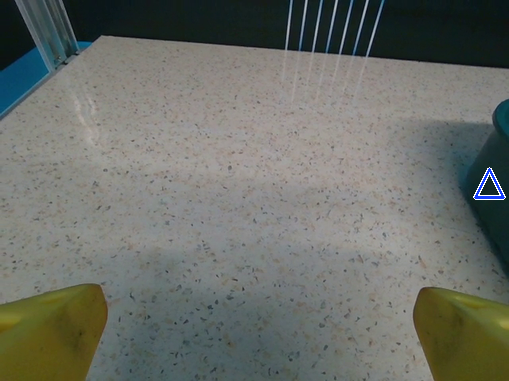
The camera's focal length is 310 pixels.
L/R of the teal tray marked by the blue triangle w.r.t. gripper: Right.
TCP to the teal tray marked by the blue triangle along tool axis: 12.2 cm.
